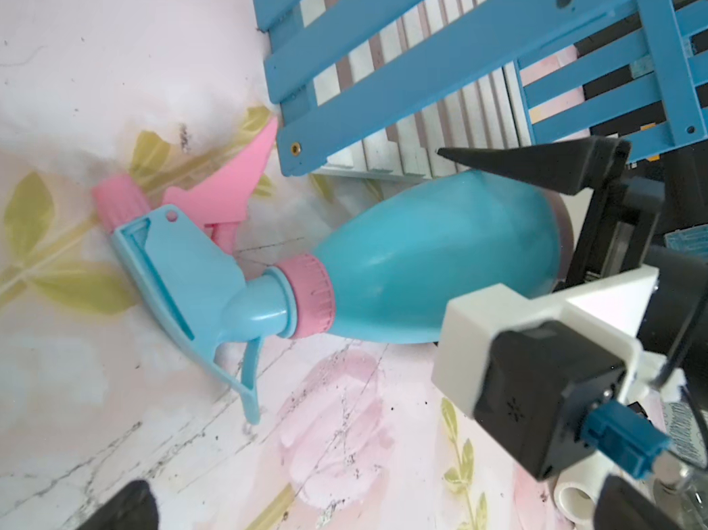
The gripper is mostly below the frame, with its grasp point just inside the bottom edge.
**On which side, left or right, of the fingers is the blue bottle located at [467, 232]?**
right

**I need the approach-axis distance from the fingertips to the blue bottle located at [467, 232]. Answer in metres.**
0.117 metres

